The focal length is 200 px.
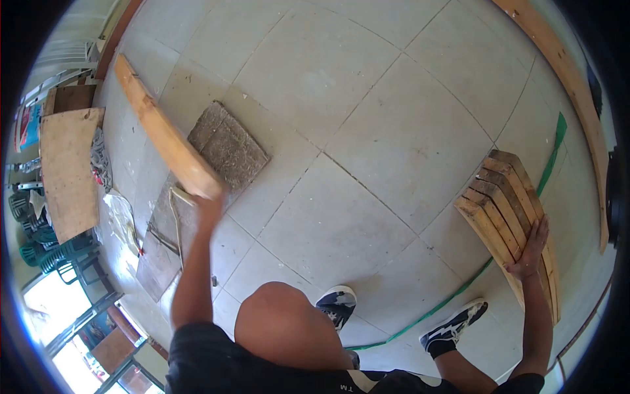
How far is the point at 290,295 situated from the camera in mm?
227

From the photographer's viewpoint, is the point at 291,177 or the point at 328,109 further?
the point at 291,177

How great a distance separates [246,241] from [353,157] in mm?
368

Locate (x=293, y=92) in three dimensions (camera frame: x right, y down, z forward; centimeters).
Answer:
(-4.9, -23.7, 40.8)

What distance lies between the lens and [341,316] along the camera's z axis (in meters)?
0.487

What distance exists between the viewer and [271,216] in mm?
499

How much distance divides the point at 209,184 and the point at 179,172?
4.89 inches

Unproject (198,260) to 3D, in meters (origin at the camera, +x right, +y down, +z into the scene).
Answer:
(-0.207, 0.111, 0.302)

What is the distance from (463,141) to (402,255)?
31.0cm

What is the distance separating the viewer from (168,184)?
535mm

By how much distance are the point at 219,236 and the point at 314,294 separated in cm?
33.7

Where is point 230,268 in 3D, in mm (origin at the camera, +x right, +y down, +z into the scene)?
(-277, 229, 592)

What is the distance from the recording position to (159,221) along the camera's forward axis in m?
0.603

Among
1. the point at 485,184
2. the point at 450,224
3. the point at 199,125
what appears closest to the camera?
the point at 485,184

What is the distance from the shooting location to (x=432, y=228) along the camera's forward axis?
413 mm

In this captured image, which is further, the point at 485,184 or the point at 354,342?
the point at 354,342

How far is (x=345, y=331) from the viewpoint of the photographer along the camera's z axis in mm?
580

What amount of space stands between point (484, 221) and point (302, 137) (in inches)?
16.82

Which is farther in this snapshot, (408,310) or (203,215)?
(408,310)

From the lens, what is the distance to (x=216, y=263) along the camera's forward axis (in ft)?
2.005

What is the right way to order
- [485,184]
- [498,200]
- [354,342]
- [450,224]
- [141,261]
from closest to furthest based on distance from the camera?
[498,200] < [485,184] < [450,224] < [354,342] < [141,261]

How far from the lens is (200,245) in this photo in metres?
0.318

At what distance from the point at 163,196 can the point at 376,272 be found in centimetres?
72.0
